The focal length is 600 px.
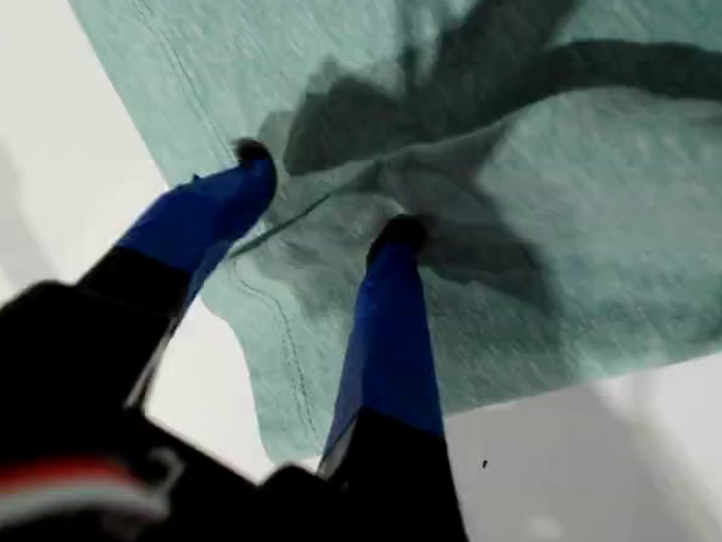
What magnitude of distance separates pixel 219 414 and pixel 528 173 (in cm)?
14.9

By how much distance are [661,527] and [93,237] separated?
0.196 m

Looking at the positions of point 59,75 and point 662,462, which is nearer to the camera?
point 662,462

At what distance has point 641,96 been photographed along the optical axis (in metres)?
0.109

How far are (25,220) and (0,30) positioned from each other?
70 millimetres

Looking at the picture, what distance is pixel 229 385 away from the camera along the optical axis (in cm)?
20.8

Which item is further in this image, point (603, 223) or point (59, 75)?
point (59, 75)

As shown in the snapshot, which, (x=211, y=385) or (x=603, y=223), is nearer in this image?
(x=603, y=223)

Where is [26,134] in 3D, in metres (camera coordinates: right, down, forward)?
(-0.114, -0.047, 0.209)

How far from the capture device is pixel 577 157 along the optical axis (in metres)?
0.115

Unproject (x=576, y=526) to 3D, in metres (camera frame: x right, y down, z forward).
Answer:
(0.054, 0.064, 0.151)

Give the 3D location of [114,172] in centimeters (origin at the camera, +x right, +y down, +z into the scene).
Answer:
(-8.0, -3.2, 19.8)

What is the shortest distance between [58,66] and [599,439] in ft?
0.616

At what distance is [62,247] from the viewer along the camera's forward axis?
229 mm

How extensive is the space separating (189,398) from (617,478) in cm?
14.7

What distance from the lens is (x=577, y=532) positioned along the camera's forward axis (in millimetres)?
151

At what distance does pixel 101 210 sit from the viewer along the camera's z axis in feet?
0.687

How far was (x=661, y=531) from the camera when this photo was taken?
14.0 cm

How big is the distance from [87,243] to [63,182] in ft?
0.076

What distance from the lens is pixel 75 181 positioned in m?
0.208

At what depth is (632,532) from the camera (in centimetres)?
14.3
